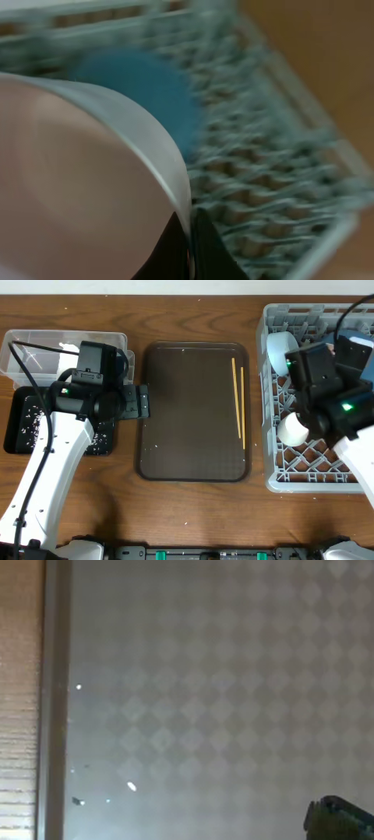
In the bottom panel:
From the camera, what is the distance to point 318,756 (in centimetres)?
31.2

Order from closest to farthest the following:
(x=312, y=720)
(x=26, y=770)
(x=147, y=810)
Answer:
1. (x=26, y=770)
2. (x=147, y=810)
3. (x=312, y=720)

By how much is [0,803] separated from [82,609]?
116 millimetres

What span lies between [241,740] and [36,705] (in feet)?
0.403

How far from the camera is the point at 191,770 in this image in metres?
0.284

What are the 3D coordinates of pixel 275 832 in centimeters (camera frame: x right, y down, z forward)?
(5.2, 8.1, 30.9)

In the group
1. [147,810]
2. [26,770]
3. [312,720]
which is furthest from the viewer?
[312,720]

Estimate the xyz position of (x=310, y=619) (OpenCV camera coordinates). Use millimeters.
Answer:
(73, -50, 297)

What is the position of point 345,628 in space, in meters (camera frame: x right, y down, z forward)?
(0.097, -0.045, 0.306)

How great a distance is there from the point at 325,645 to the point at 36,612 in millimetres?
177

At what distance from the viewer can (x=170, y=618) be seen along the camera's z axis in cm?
26.6

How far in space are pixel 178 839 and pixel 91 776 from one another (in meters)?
0.066

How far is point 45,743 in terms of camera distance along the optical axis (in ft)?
0.823

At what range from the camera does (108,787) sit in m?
0.267

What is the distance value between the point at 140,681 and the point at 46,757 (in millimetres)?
67

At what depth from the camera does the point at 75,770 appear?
259 millimetres

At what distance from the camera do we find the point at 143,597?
25.9 centimetres

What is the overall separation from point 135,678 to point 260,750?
0.090 m

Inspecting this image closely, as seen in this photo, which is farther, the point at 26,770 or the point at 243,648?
the point at 243,648

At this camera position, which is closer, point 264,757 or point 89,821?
point 89,821

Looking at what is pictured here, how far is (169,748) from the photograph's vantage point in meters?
0.277

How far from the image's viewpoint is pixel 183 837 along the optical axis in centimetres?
28.7

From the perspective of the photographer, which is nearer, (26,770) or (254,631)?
(26,770)
